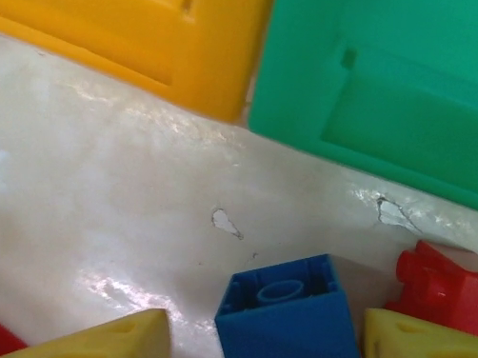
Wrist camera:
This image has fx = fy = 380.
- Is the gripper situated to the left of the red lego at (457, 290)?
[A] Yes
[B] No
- A
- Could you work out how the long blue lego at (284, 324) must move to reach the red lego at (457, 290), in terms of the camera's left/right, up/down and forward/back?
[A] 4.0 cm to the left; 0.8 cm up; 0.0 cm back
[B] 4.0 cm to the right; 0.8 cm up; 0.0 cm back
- B
